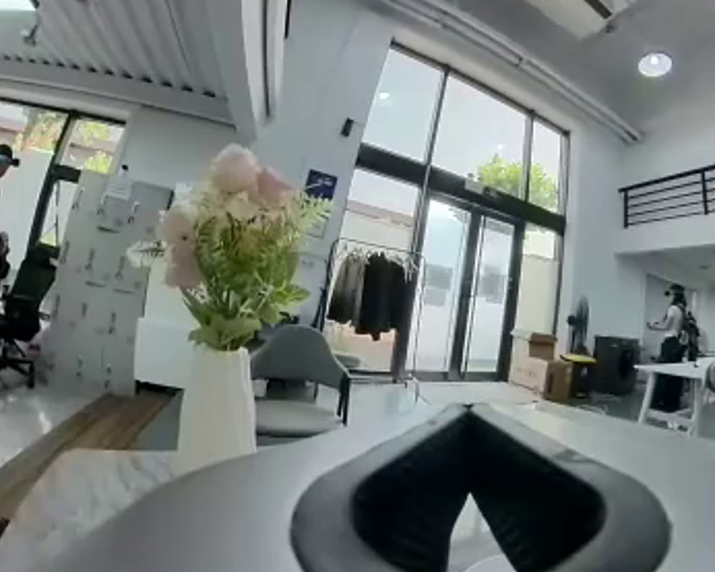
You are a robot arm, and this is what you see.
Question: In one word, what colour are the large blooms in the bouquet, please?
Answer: Pink

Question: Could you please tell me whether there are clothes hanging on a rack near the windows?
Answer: Yes, there are dark clothes hanging on a rack near the windows.

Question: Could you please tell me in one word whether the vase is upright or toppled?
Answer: Upright

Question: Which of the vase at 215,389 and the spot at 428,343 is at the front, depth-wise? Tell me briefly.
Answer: The vase at 215,389, by the look of it.

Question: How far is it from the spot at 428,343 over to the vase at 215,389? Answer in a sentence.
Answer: It's about 379 cm.

